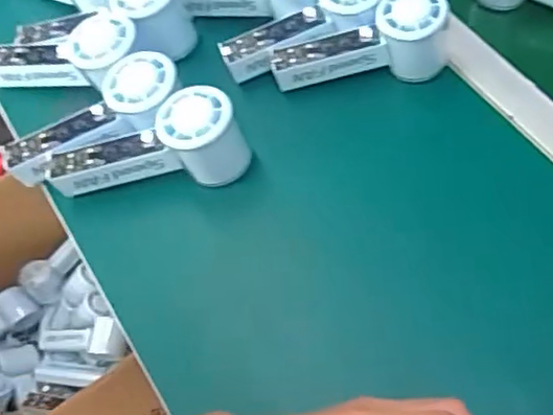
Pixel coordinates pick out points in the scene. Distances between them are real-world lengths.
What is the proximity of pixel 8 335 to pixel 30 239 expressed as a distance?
0.165m

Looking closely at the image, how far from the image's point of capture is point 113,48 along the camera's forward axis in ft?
1.710

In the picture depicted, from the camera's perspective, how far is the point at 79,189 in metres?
0.509

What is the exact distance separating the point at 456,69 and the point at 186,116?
0.773 feet

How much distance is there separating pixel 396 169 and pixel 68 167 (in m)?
0.265

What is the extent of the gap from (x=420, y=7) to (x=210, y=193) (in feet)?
0.762

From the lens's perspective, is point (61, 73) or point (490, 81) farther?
point (61, 73)

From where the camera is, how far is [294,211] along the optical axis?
0.523 metres

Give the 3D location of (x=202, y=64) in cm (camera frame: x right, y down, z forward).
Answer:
(-6.6, -13.3, 59.7)

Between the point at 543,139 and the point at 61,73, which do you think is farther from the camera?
the point at 61,73

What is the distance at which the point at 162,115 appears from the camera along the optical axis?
1.561ft

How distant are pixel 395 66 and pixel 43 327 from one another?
0.800 m

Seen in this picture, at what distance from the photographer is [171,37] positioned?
565mm

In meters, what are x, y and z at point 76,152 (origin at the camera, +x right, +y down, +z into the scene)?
(-0.151, -0.041, 0.502)

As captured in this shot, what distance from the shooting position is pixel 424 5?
0.490 metres

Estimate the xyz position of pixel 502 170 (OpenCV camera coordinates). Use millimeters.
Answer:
(191, -31, 482)

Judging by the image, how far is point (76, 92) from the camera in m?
0.585

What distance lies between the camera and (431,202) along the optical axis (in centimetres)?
50.3

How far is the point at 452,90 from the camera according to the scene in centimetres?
51.3
